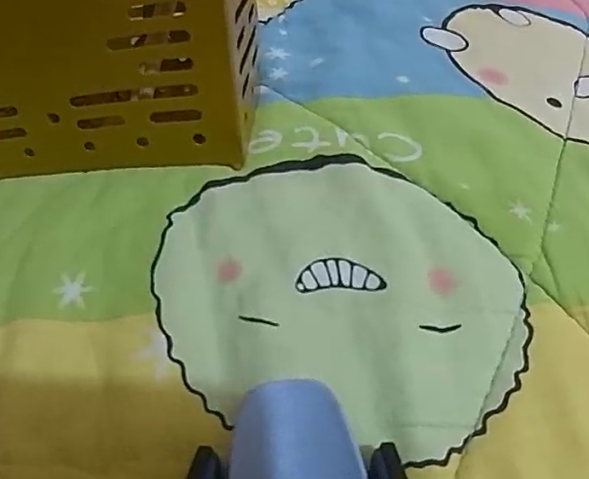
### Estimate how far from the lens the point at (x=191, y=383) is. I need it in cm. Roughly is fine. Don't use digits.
thirteen centimetres

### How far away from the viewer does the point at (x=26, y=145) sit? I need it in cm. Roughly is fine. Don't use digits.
nineteen centimetres

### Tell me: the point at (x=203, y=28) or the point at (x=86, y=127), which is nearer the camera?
the point at (x=203, y=28)

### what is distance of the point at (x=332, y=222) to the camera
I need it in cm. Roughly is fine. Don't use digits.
seventeen centimetres

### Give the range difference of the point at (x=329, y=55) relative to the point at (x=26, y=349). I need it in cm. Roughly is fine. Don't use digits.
eleven centimetres

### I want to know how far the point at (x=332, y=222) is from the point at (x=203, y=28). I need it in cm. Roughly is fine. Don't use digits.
eight centimetres

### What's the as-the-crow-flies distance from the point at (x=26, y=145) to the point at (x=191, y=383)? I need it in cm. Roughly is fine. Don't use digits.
thirteen centimetres

